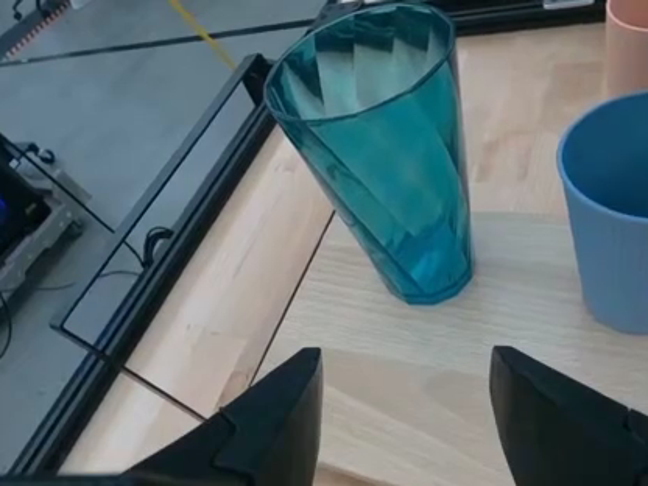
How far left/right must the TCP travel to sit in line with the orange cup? Right by 15.3 centimetres.
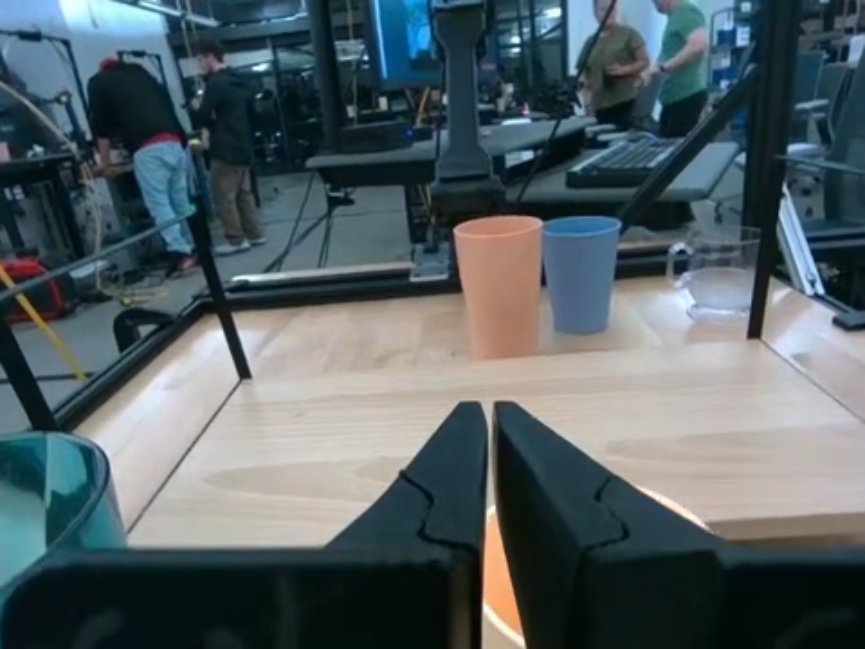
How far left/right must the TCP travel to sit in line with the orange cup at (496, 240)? Right by 3.9 centimetres.
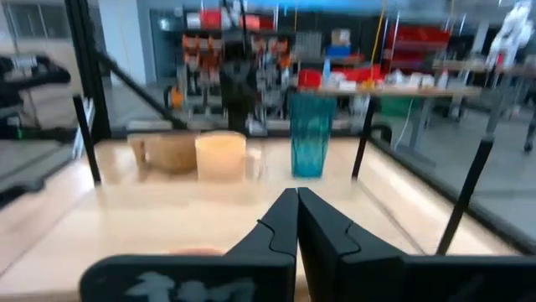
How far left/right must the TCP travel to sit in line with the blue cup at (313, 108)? Right by 6.7 centimetres.
